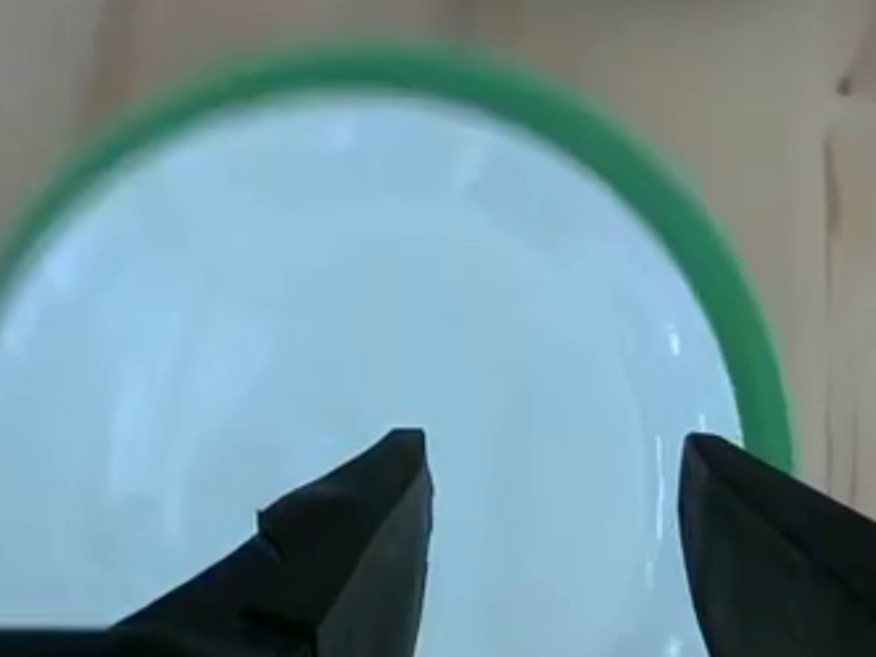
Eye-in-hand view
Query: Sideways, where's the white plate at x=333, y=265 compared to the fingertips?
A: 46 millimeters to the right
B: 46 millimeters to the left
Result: B: 46 millimeters to the left
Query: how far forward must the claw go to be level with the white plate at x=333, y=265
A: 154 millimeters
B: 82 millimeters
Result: A: 154 millimeters
